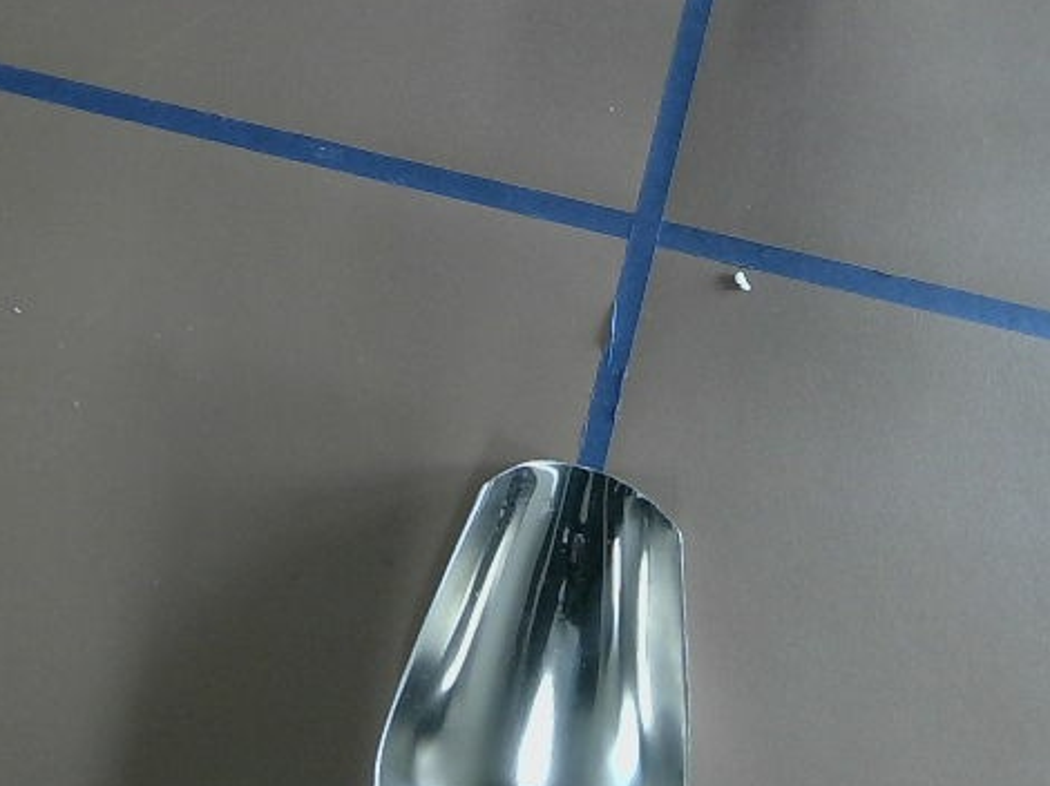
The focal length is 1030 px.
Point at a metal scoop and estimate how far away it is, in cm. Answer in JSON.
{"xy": [539, 706], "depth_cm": 33.2}
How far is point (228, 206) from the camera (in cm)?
37.9
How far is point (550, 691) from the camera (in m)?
0.333
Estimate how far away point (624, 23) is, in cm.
38.8
